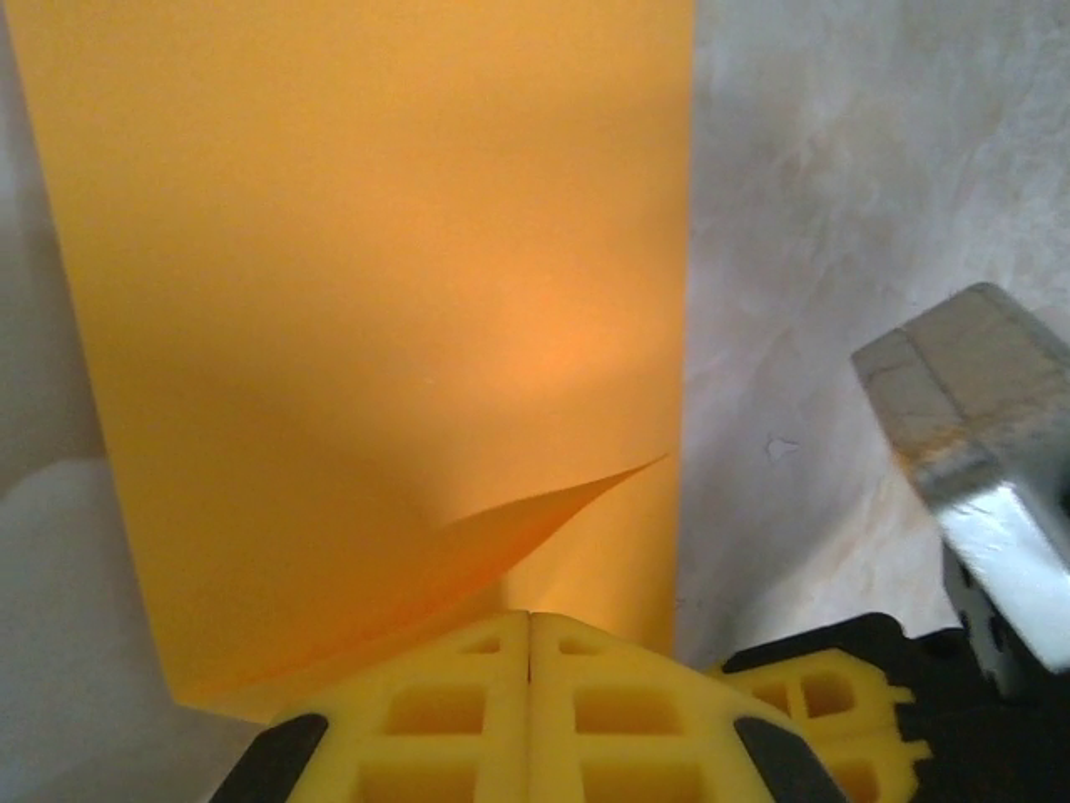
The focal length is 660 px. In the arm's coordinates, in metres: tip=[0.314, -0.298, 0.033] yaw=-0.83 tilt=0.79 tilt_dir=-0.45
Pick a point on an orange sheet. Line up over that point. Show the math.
Orange sheet: pixel (373, 233)
Spot straight below the gripper: (453, 603)
Gap right in the picture ≈ -0.013 m
Gap up in the picture ≈ 0.057 m
Picture right, in the arm's axes = (cos(yaw), sin(yaw)) = (cos(-0.83), sin(-0.83)) = (0.675, -0.738)
Picture up, in the arm's axes = (-sin(yaw), cos(yaw)) = (0.738, 0.675)
Move = gap right · picture right + gap up · picture up = -0.013 · (0.675, -0.738) + 0.057 · (0.738, 0.675) = (0.033, 0.048) m
Target = tip + move = (0.314, -0.298) + (0.033, 0.048) = (0.347, -0.250) m
Distance to move = √(0.033² + 0.048²) = 0.058 m
Lined up before moving (within 0.02 m)? 0.058 ≥ 0.02, so no
